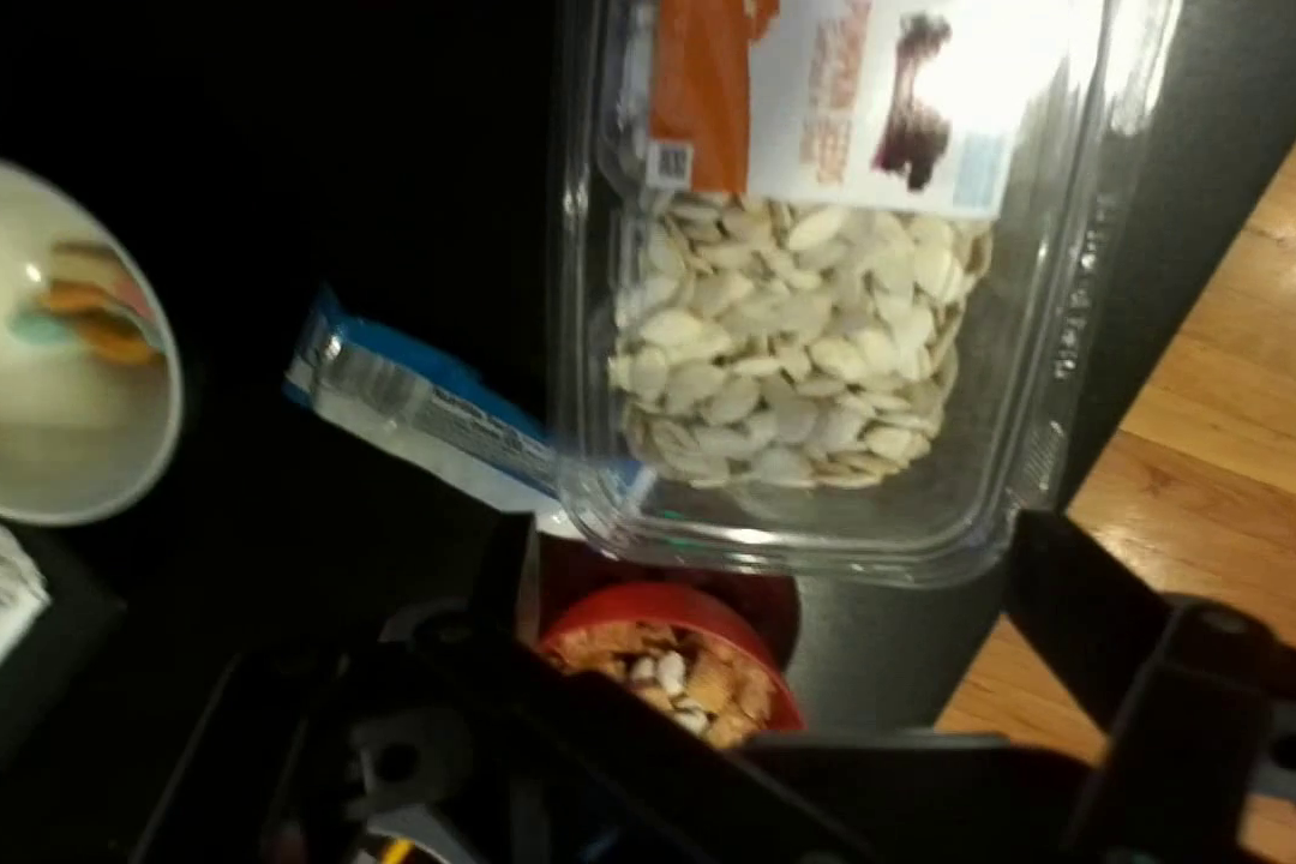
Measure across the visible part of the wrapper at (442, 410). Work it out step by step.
True size ≈ 4.2 cm
Edges: (413, 464), (466, 367)
Size in pixels = √((466 - 413)² + (464 - 367)²) = 111 px
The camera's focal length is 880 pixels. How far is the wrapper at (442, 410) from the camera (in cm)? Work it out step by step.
Depth = focal length × true size / size in pixels = 880 × 4.2 / 111 = 33.3 cm
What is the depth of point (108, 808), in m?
0.434
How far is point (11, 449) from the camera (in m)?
0.310
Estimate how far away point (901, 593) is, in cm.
34.5
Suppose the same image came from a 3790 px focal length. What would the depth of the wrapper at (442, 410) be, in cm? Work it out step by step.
Depth = focal length × true size / size in pixels = 3790 × 4.2 / 111 = 143.4 cm
